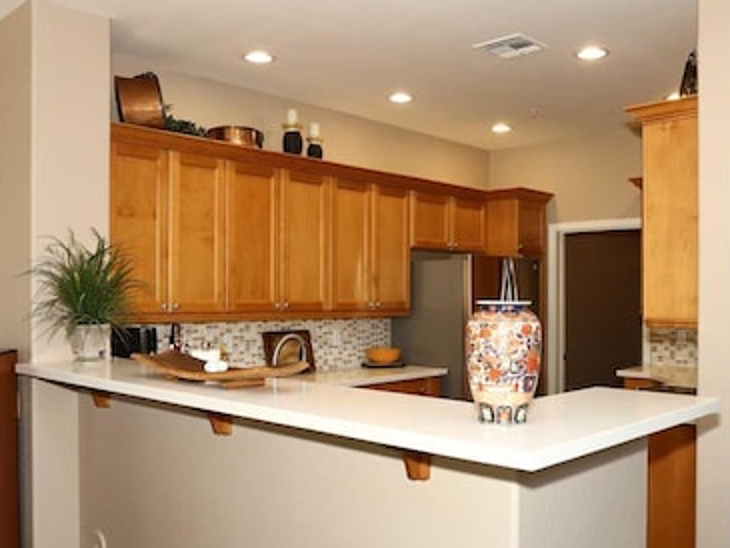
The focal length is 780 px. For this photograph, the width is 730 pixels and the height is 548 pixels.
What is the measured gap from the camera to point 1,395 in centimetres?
342

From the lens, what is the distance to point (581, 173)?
623 cm

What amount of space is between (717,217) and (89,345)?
271 centimetres

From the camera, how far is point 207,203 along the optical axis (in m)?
4.34

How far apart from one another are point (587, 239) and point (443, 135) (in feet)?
5.28

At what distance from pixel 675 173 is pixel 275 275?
7.53ft

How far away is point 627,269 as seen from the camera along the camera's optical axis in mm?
6877

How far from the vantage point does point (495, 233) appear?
615cm

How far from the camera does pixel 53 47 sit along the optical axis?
3596 mm

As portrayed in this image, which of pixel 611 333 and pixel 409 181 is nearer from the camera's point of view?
pixel 409 181

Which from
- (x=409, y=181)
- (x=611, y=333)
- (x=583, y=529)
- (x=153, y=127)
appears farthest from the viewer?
(x=611, y=333)

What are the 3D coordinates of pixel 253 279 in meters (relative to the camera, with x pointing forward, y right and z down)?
(4.55, -0.64, 0.03)

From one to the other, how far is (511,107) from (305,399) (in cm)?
348

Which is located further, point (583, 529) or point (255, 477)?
point (255, 477)

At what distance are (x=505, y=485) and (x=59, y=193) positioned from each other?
8.41 ft

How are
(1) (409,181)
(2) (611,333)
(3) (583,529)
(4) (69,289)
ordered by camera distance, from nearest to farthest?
1. (3) (583,529)
2. (4) (69,289)
3. (1) (409,181)
4. (2) (611,333)

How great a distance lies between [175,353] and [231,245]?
1.35 metres

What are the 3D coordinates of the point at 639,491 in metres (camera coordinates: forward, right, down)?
(2.42, 0.87, 0.69)

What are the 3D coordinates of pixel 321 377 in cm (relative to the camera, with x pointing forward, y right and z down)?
(506, -28, 67)

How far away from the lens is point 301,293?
483 centimetres

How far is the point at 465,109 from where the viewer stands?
17.7ft

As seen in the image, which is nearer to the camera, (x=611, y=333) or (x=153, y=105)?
(x=153, y=105)

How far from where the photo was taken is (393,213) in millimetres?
5441
